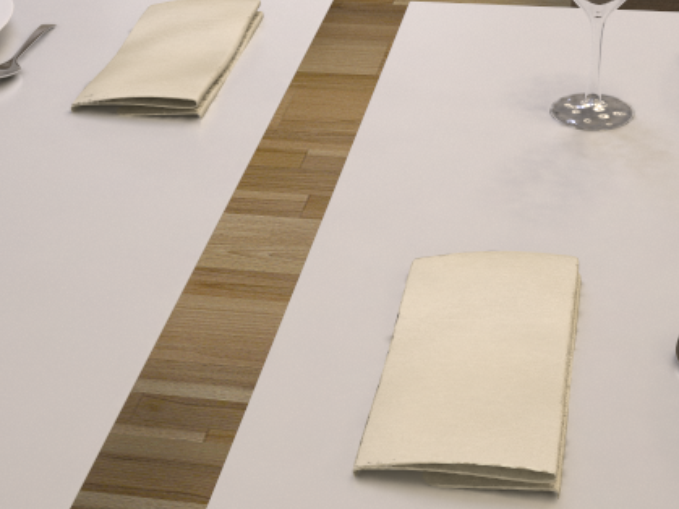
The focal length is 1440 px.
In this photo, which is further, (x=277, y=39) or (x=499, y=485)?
(x=277, y=39)

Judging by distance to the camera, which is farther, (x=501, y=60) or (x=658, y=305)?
(x=501, y=60)

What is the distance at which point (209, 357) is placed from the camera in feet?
7.92

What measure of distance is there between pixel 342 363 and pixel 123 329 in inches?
7.3

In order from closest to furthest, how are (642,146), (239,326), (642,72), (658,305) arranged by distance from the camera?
1. (658,305)
2. (642,146)
3. (642,72)
4. (239,326)

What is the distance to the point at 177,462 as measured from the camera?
2188 millimetres

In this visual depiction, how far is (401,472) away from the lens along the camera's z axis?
1.01 m

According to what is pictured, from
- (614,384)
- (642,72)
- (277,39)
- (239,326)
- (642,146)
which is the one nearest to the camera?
(614,384)

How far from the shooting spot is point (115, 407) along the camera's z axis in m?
1.08

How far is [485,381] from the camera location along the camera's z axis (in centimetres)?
106

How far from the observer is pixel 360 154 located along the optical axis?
1401 millimetres

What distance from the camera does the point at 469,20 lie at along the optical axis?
1.67 meters

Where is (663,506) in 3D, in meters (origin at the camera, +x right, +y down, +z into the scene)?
(0.22, 0.17, 0.97)

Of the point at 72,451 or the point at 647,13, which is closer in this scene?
the point at 72,451

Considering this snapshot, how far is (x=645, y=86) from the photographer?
4.94 ft

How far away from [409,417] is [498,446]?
0.25 feet

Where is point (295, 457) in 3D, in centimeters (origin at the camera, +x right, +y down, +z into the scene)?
(-3, 14, 102)

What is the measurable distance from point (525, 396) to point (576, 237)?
26 cm

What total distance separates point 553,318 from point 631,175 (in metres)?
0.28

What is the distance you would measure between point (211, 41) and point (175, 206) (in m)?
0.34

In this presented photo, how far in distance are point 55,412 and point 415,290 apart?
306mm

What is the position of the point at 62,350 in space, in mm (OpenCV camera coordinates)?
(-221, 77, 1141)

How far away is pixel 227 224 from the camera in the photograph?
2.78 metres
